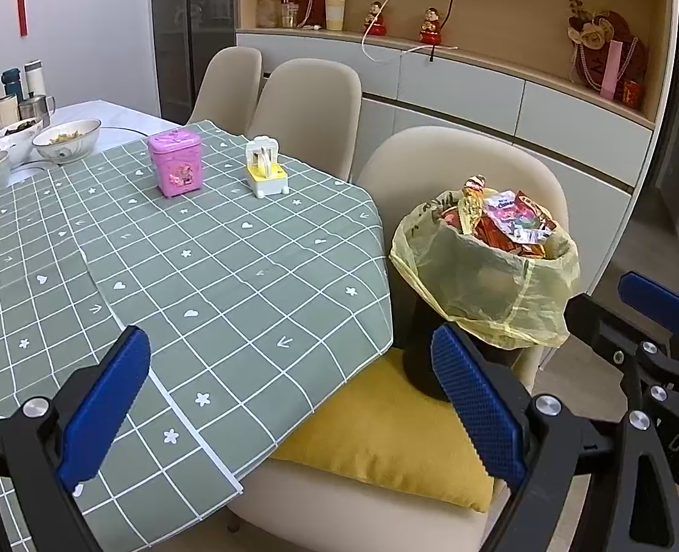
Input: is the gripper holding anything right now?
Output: No, the blue-padded jaws are open with nothing gripped between them.
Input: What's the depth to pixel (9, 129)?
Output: 0.679 m.
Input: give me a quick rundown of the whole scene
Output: It's a dining area with a table under a grey-green cloth with a white grid, with a pink container and a small white-and-yellow holder on top. Beige chairs stand around it, and the nearest one has a mustard cushion and a dark bin with a yellowish bag full of wrappers. Behind them is a curved cabinet with pale doors and a shelf of ornaments.
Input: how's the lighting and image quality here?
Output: The room is evenly lit and the main objects are clear enough to make out, though fine detail is a bit soft.
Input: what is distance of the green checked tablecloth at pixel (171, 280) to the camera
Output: 0.412 m.
